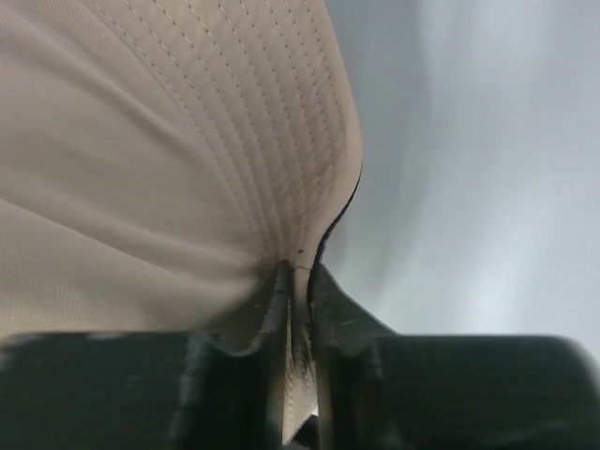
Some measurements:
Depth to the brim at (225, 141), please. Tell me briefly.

About 0.158 meters.

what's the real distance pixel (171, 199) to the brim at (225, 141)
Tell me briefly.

Somewhere around 0.034 meters.

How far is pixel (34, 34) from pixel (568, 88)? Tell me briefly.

Straight line: 0.228 meters.

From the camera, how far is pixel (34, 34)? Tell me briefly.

Close to 0.140 meters.

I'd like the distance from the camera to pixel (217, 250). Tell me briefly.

I'd estimate 0.161 meters.

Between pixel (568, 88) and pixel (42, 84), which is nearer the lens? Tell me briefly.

Pixel (42, 84) is closer.

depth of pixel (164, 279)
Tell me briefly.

Around 0.151 meters.

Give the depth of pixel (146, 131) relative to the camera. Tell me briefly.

It's about 0.149 meters away.

